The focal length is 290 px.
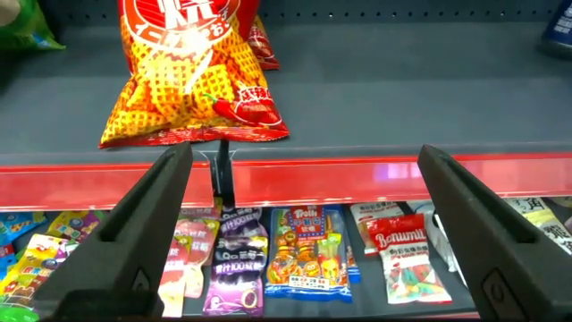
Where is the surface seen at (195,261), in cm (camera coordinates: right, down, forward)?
(-15.5, 15.9, 50.2)

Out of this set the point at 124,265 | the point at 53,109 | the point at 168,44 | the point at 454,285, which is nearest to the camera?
the point at 124,265

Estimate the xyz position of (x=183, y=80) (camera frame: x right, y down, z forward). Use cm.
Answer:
(-6.8, -5.7, 19.3)

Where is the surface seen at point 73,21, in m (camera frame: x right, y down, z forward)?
(-0.276, -0.189, 0.381)

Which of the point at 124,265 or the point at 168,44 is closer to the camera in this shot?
the point at 124,265

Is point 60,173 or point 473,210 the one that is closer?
point 473,210

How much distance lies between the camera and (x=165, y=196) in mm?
97

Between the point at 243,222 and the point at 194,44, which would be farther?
the point at 243,222

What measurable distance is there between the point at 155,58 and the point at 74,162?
0.097 m

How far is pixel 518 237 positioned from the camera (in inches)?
3.24

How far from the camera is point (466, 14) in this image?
399mm

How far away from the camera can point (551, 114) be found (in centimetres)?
25.4

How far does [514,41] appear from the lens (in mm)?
362

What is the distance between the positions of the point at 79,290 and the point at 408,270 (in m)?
0.523

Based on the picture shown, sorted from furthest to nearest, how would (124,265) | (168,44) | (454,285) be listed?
(454,285)
(168,44)
(124,265)

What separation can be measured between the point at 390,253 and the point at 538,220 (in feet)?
1.063

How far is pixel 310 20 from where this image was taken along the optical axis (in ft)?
1.285

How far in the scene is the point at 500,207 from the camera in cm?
8.8

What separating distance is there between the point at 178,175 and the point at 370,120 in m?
0.179

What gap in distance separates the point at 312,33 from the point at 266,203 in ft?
0.823

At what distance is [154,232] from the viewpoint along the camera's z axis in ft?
0.285

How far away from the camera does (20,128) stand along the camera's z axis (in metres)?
0.237
